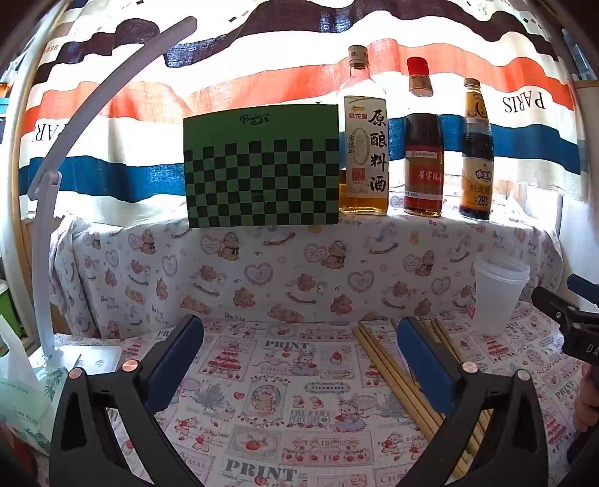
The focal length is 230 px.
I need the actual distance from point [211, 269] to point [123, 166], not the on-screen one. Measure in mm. 220 mm.
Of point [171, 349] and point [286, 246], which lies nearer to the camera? Point [171, 349].
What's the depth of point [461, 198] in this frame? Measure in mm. 304 mm.
